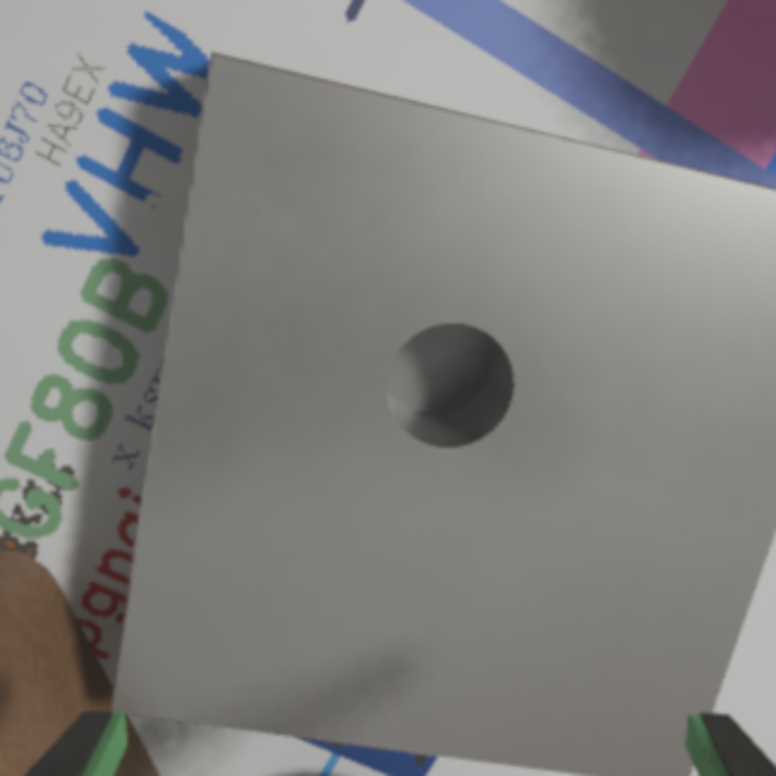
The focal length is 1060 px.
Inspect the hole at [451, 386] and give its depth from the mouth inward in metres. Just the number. 0.026
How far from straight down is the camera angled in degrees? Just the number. 15
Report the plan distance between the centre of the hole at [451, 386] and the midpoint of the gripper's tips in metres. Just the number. 0.040
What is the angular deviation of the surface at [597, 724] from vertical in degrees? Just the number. 90
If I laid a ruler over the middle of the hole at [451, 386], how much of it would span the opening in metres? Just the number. 0.025
